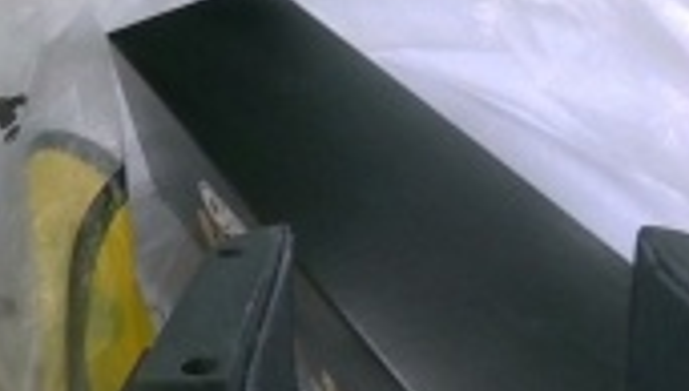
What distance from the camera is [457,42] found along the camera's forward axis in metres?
0.31

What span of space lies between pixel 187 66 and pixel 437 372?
0.370 ft

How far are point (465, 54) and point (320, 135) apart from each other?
0.419 feet

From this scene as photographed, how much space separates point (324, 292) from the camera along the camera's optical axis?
16.1 centimetres

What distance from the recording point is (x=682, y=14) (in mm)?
316

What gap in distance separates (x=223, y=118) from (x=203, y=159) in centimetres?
1.2

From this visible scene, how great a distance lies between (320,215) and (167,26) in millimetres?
90

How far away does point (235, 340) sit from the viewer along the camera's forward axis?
7.4 cm

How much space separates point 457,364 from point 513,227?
34mm

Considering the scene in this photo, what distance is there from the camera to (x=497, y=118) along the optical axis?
0.918 feet

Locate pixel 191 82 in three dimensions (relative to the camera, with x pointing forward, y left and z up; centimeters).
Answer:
(21.7, 3.7, 2.7)

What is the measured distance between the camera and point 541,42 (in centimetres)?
31.1

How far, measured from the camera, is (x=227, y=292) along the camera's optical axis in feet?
0.28

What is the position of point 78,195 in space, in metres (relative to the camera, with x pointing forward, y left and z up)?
(0.182, 0.054, 0.000)

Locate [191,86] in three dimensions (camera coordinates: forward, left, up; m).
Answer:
(0.216, 0.037, 0.026)

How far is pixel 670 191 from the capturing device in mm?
250

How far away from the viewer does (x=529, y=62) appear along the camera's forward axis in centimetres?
30.4
